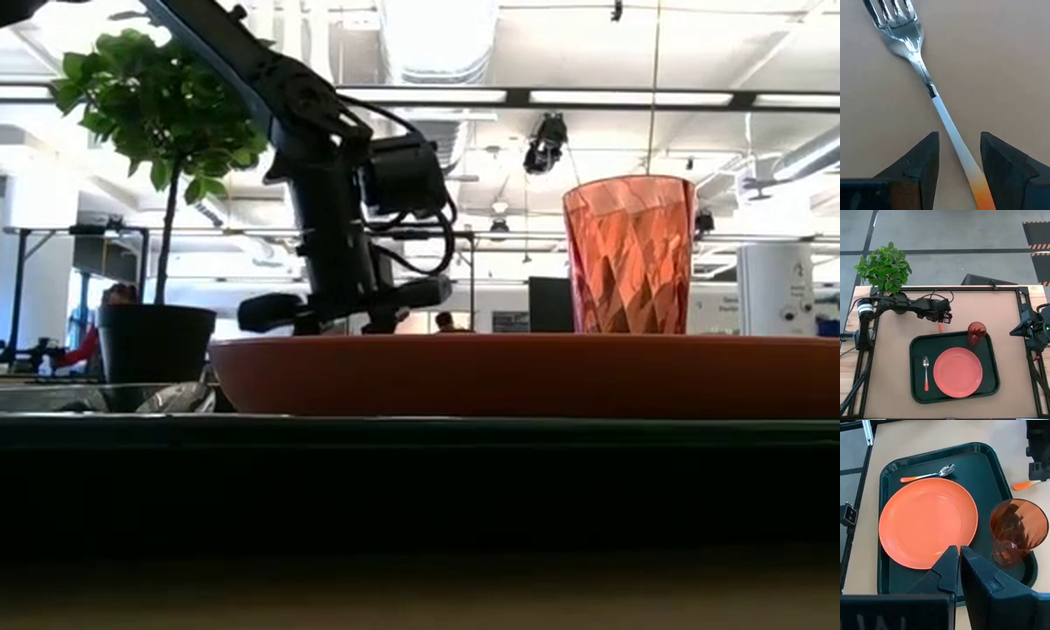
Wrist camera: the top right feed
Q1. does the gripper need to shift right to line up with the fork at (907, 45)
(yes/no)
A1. No.

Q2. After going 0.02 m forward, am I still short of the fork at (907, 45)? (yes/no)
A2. Yes.

